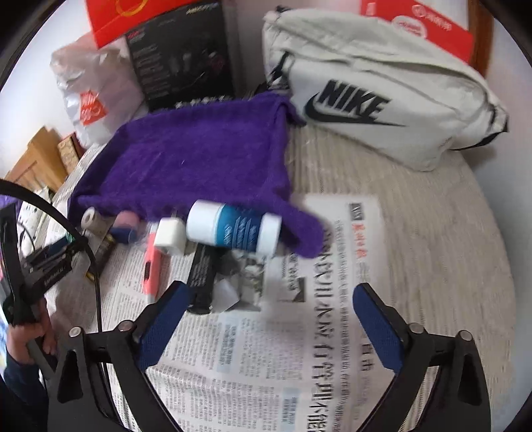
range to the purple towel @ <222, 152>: 10.3 in
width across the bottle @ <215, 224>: 1.3 in
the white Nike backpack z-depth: 7.2 in
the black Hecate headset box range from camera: 10.4 in
